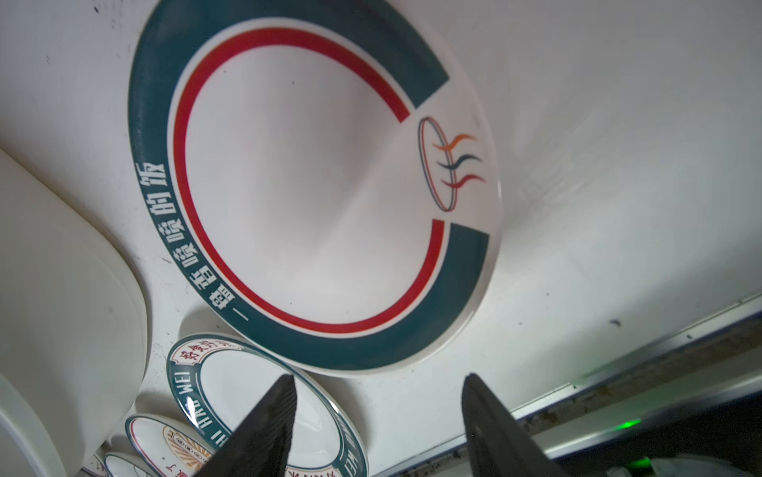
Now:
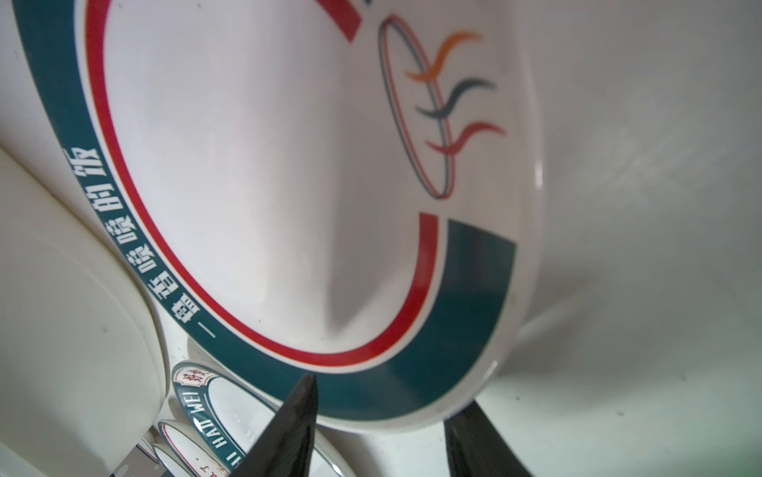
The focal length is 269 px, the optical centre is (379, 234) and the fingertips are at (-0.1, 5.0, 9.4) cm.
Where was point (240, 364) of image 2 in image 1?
[267, 339]
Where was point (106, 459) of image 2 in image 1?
[86, 443]
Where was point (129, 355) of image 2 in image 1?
[125, 337]
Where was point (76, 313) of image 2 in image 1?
[88, 294]
